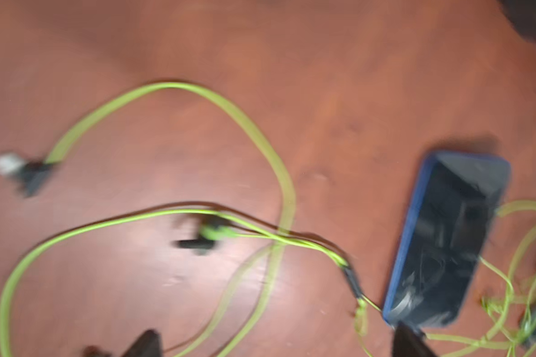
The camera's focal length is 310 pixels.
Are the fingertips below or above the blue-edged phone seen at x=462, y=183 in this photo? below
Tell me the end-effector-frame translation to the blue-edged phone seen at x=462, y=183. right: 142 millimetres, then down: 30 millimetres, then forward: 141 millimetres
